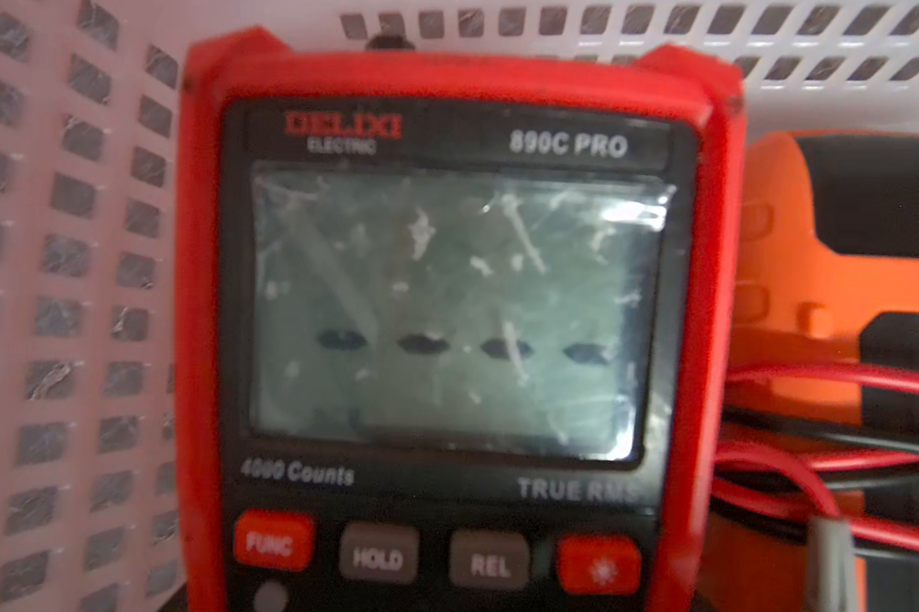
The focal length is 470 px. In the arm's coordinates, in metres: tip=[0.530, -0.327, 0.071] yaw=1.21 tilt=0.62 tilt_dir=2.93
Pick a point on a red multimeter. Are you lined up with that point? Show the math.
Red multimeter: pixel (439, 510)
Spot straight below the gripper: (429, 575)
Error right in the image ≈ 0.004 m
Error up in the image ≈ 0.020 m
Image right, in the arm's axes = (cos(yaw), sin(yaw)) = (cos(1.21), sin(1.21)) = (0.353, 0.936)
Image up, in the arm's axes = (-sin(yaw), cos(yaw)) = (-0.936, 0.353)
Move = error right * image right + error up * image up = 0.004 * (0.353, 0.936) + 0.020 * (-0.936, 0.353) = (-0.017, 0.011) m
New position = tip + move = (0.530, -0.327) + (-0.017, 0.011) = (0.513, -0.316) m
Length of the move = sqrt((-0.017)^2 + 0.011^2) = 0.02025 m
Lined up (within 0.02 m)? 0.02025 >= 0.02, so no
